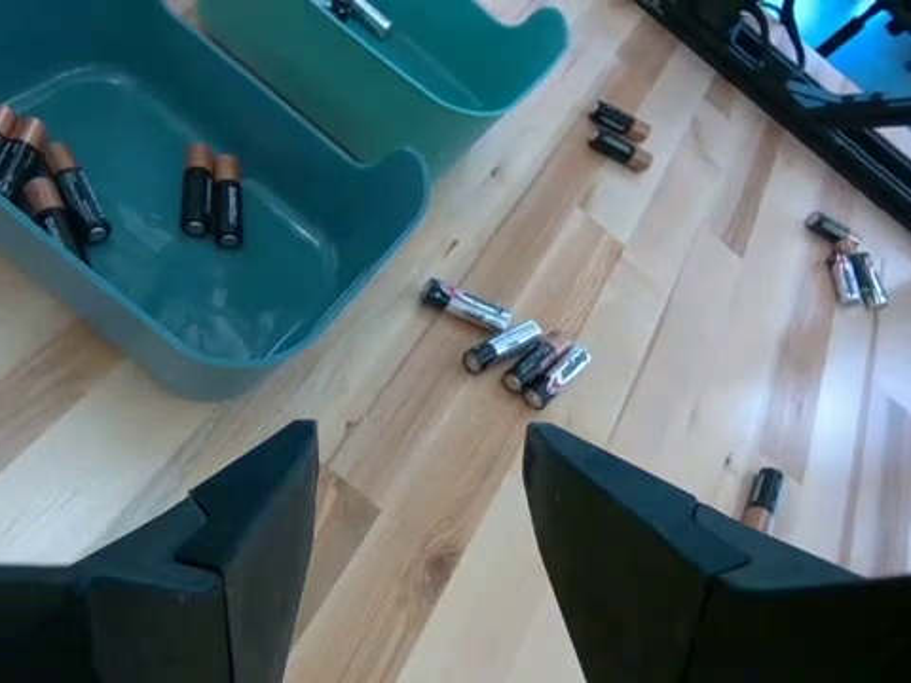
Query: I want to touch the teal bin at x=101, y=67. How should I move, in my own frame? Give it in cm.
Result: 14.9 centimeters to the left; 8.4 centimeters up; 24.7 centimeters forward
Query: Whether the silvery-grey battery at x=509, y=342 is to the gripper's right. Yes or no?
Result: yes
